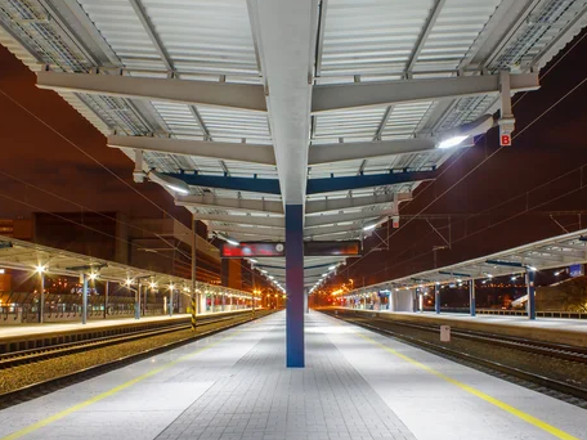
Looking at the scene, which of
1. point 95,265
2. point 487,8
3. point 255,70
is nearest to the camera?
point 487,8

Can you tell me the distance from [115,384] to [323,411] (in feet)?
16.3

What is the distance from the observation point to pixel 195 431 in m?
7.57

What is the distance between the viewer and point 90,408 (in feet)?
30.5

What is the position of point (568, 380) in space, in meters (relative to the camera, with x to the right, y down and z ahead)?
(6.28, 3.66, 14.87)

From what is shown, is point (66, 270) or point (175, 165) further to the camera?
point (66, 270)

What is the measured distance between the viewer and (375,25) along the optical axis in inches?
295

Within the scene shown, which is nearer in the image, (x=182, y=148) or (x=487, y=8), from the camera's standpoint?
(x=487, y=8)

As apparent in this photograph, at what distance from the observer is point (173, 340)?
28.4 m

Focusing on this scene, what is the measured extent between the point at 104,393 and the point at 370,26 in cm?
739

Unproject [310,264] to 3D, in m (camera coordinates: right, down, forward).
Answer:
(1.12, 2.87, 42.18)

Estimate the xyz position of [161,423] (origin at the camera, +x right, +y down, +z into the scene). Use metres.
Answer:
(-1.63, 2.52, 8.06)

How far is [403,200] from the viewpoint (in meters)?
18.4

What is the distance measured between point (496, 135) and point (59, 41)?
55.4 ft

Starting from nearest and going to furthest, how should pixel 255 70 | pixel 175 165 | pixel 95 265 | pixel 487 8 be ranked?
pixel 487 8 < pixel 255 70 < pixel 175 165 < pixel 95 265

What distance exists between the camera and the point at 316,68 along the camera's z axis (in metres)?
8.53

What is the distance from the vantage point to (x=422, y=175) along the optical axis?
1534 centimetres

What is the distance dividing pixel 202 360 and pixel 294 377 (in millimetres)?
4715

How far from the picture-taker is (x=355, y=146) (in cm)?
1229

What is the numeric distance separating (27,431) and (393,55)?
6.39 m

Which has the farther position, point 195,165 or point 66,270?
point 66,270

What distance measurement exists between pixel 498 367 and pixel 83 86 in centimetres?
1226

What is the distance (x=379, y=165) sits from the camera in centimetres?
1514
